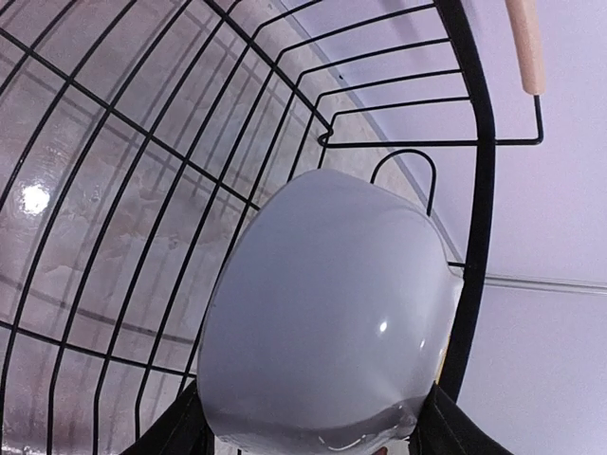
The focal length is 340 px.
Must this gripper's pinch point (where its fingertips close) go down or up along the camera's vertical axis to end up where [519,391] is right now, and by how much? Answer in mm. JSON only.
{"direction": "down", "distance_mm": 393}

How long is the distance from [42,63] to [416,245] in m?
0.185

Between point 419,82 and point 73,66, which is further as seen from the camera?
point 419,82

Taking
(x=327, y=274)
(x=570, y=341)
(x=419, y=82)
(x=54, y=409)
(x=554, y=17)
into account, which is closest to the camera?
(x=327, y=274)

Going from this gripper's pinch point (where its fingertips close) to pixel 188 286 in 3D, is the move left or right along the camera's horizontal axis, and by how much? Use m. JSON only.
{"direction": "left", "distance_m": 0.077}

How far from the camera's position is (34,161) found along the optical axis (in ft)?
0.423

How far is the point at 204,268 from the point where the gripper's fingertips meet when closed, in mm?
142

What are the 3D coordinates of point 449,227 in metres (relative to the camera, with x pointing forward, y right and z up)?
(0.671, 0.308, 0.001)

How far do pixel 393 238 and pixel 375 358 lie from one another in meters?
0.029

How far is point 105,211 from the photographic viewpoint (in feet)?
0.535

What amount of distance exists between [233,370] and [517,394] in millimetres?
966

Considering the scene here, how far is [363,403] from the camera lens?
0.237 feet

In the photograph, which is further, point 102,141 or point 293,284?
point 102,141

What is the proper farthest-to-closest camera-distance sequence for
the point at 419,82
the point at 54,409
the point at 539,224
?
the point at 539,224, the point at 419,82, the point at 54,409

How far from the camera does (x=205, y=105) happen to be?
209mm

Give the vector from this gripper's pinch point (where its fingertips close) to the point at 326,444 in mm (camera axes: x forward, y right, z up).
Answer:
(-22, 4, -4)

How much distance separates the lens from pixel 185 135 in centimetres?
19.9

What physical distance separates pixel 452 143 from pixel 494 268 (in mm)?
739

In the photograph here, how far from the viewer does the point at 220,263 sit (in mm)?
226

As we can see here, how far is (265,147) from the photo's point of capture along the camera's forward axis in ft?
0.832

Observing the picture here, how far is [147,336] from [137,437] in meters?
0.072

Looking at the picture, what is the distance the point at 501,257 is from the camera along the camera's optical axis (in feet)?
2.426

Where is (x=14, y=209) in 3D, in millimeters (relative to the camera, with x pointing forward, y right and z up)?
(122, -143, 9)

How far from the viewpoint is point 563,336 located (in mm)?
694

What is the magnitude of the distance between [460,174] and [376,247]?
0.460 m

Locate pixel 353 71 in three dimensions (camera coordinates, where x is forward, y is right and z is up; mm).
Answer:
(343, 54, 174)

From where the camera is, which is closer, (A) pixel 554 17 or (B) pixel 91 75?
(B) pixel 91 75
